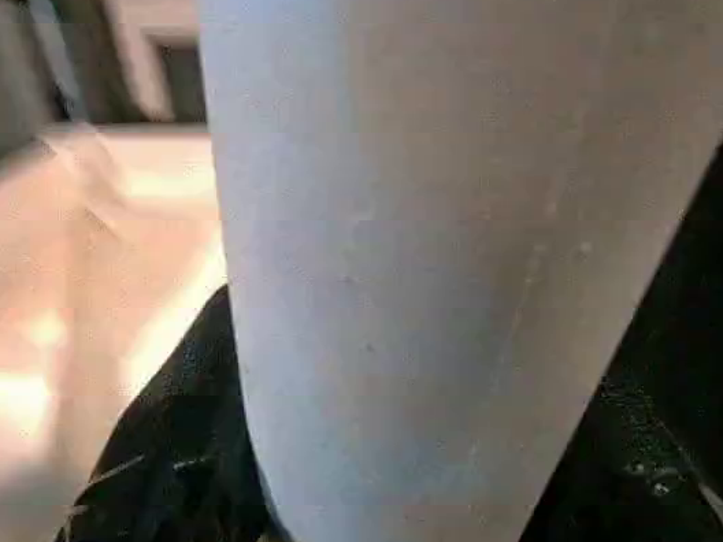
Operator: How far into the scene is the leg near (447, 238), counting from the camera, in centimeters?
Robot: It's about 4.5 cm away.
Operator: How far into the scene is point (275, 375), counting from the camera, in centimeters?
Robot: It's about 6.0 cm away.
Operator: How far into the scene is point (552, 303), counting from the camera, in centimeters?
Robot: It's about 5.0 cm away.
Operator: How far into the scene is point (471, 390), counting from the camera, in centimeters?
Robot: It's about 5.5 cm away.
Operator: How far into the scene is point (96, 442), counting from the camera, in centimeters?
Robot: It's about 22.5 cm away.
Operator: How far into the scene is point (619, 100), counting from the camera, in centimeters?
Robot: It's about 3.9 cm away.
